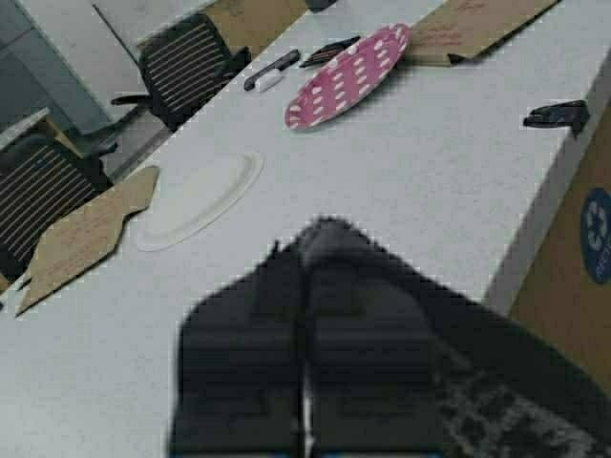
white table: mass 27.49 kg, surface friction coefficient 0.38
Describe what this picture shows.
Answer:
A tilted wrist-camera view of a white table with a few flat items on it, chairs along the far side and a blurry dark gripper in the foreground.
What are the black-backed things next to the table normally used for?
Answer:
They're chairs, normally used for sitting on.
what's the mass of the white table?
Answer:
The white table's mass is 27.49 kg.
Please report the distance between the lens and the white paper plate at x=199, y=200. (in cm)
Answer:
About 78.4 centimetres.
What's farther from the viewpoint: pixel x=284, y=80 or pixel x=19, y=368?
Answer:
Farther: pixel x=284, y=80
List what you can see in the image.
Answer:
A white table, a pink item with white dots, a white oval plate, pieces of brown cardboard, black-backed chairs, some small dark items, a round blue sticker with a white symbol and a dark gripper.
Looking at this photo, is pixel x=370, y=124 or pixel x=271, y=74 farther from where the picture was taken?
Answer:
Pixel x=271, y=74, by depth.
